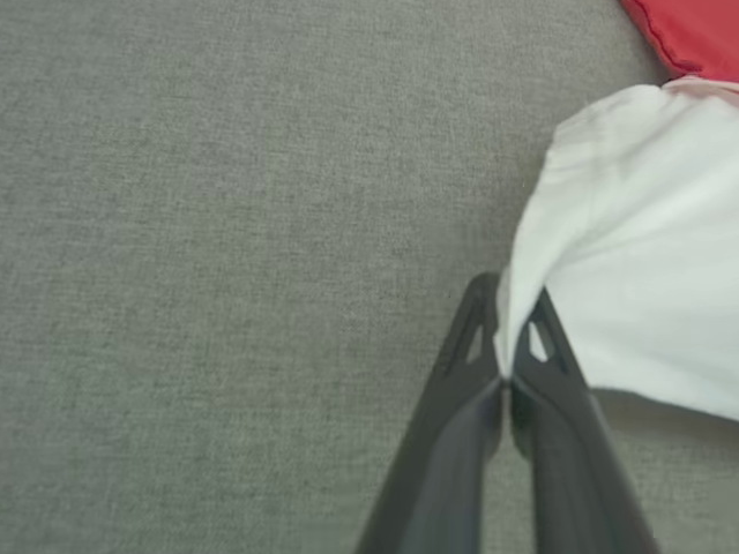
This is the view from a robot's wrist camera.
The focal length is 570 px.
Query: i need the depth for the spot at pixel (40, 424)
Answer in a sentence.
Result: It's about 16.5 cm away.
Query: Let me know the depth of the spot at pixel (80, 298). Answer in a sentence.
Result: Its depth is about 17.8 cm.
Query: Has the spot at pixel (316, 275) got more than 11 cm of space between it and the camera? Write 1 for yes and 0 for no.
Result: 1
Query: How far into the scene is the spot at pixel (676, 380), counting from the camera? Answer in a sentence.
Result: The camera is 12.5 cm from the spot at pixel (676, 380).
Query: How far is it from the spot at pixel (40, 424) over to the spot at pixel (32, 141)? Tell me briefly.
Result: Roughly 9.2 cm.
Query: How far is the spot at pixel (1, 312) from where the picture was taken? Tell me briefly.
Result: Looks like 17.7 cm.
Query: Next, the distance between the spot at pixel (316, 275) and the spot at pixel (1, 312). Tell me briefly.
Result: approx 8.5 cm
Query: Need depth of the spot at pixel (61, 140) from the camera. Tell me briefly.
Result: Depth: 20.1 cm.
